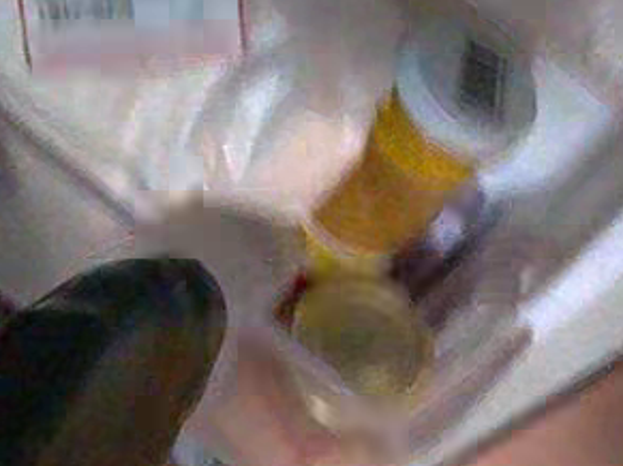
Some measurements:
The distance from the camera to the spot at (217, 334) is 10.2 centimetres.
The spot at (202, 370) sits 9.8 centimetres from the camera.
Between the spot at (174, 349) and the spot at (48, 411), the greater distance from the camera belongs to the spot at (174, 349).
Along the camera's viewing axis, the spot at (11, 332) is 7.6 centimetres out.
The real-world distance between the spot at (48, 411) and the spot at (11, 332) is approximately 1.1 centimetres.
